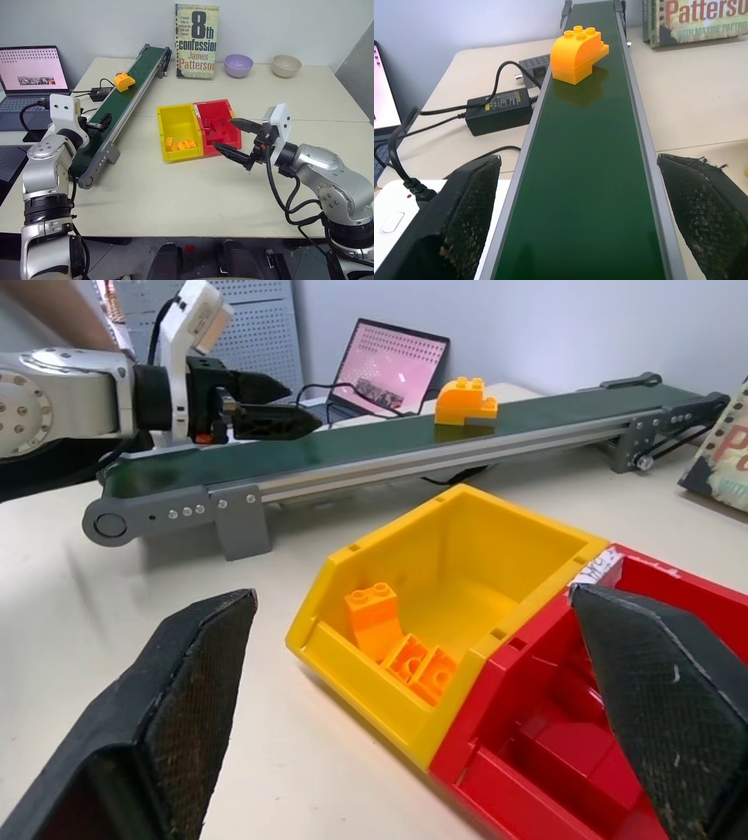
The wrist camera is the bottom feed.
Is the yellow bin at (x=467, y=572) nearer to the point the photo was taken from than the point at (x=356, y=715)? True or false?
False
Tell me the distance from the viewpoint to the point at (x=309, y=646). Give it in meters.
That's 0.281 m.
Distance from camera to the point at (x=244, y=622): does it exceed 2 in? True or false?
True
